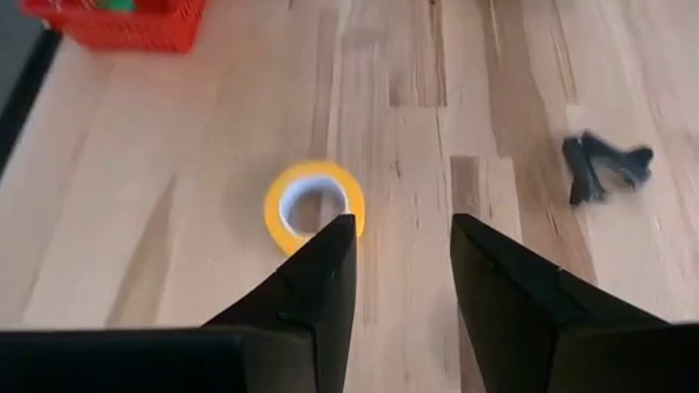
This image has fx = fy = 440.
If the gripper and the black staple remover were listed in the camera's left-to-right order, would the black staple remover come last? yes
If you cut the photo vertically between the yellow tape roll and the black staple remover, would the black staple remover be on the left-hand piece? no
